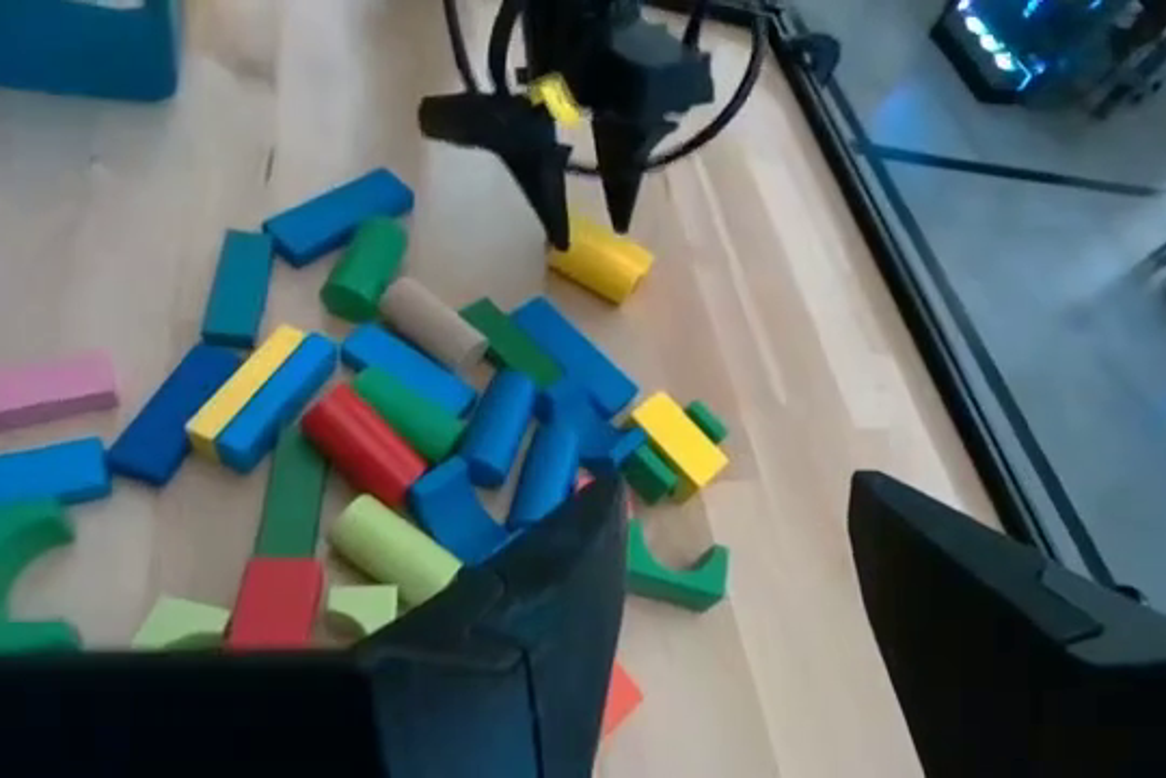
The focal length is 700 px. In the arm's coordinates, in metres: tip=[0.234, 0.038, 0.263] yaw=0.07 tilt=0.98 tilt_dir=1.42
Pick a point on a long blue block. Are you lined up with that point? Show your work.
Long blue block: at (247, 439)
Going straight down, the gripper lands at: (514, 739)
Gap right in the picture ≈ -0.147 m
Gap up in the picture ≈ 0.120 m
Picture right, in the arm's axes = (cos(yaw), sin(yaw)) = (cos(0.07), sin(0.07)) = (0.998, 0.070)
Picture up, in the arm's axes = (-sin(yaw), cos(yaw)) = (-0.070, 0.998)
Move = gap right * picture right + gap up * picture up = -0.147 * (0.998, 0.070) + 0.120 * (-0.070, 0.998) = (-0.155, 0.109) m
New position = tip + move = (0.234, 0.038) + (-0.155, 0.109) = (0.079, 0.147) m
Length of the move = sqrt((-0.155)^2 + 0.109^2) = 0.189 m
Lined up (within 0.02 m)? 0.189 >= 0.02, so no
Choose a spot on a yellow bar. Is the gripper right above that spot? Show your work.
Yellow bar: at (204, 428)
Going straight down, the gripper lands at: (514, 739)
Gap right in the picture ≈ -0.166 m
Gap up in the picture ≈ 0.121 m
Picture right, in the arm's axes = (cos(yaw), sin(yaw)) = (cos(0.07), sin(0.07)) = (0.998, 0.070)
Picture up, in the arm's axes = (-sin(yaw), cos(yaw)) = (-0.070, 0.998)
Move = gap right * picture right + gap up * picture up = -0.166 * (0.998, 0.070) + 0.121 * (-0.070, 0.998) = (-0.174, 0.109) m
New position = tip + move = (0.234, 0.038) + (-0.174, 0.109) = (0.060, 0.147) m
Length of the move = sqrt((-0.174)^2 + 0.109^2) = 0.205 m
Lined up (within 0.02 m)? 0.205 >= 0.02, so no
